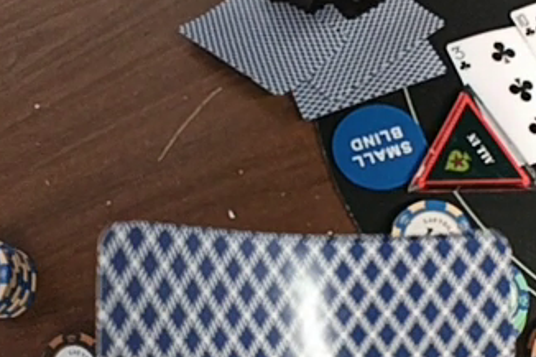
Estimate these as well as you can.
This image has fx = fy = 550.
[request] For a two-finger grasp, how wide is the blue button at column 377, row 143?
Options: 0.090 m | 0.048 m | 0.026 m
[reply] 0.048 m
[request] How far does the blue button at column 377, row 143 lie from the point of view of this shot?
Options: 0.593 m | 0.415 m | 0.204 m | 0.291 m
[reply] 0.291 m
[request] So how far is the blue button at column 377, row 143 from the card at column 494, row 61?
Options: 0.149 m | 0.088 m
[reply] 0.088 m
